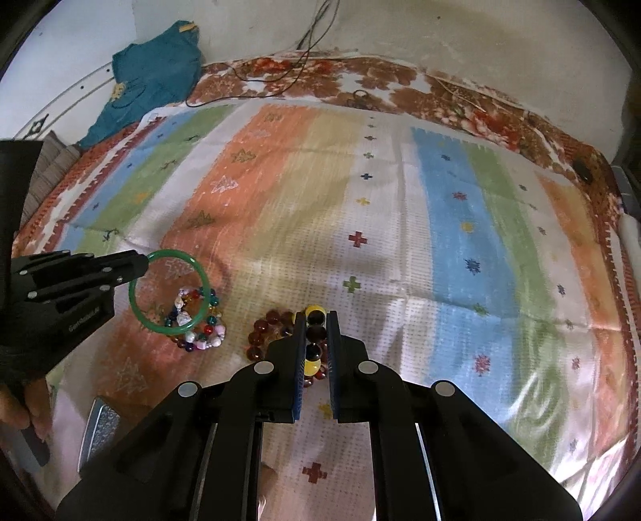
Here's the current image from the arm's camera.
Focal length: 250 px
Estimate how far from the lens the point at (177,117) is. Around 46.8 centimetres.
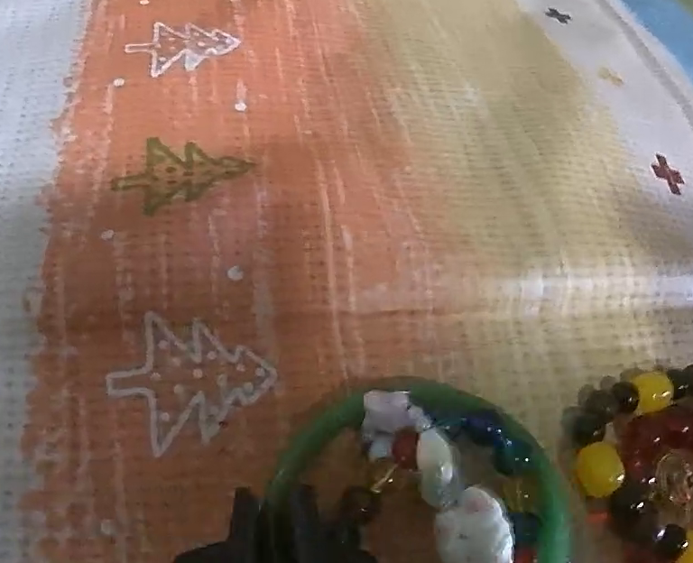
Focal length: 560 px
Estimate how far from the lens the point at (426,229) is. Around 16.1 centimetres.
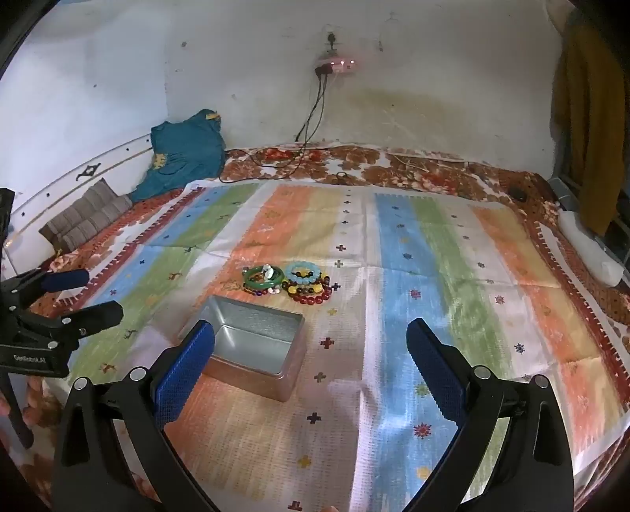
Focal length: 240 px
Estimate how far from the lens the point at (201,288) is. Around 40.7 centimetres.
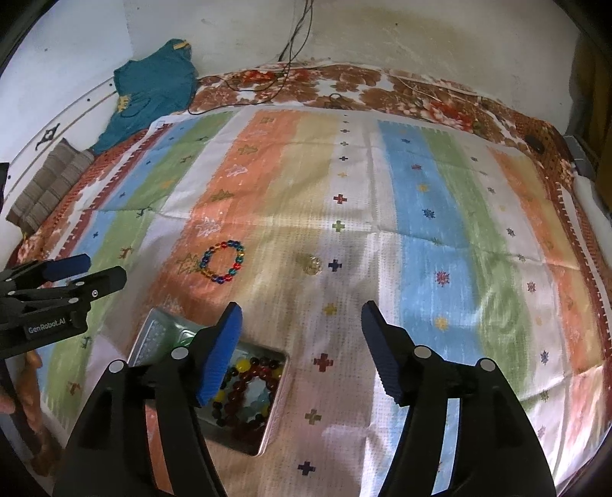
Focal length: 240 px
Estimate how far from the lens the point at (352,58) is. Around 63.5 centimetres.
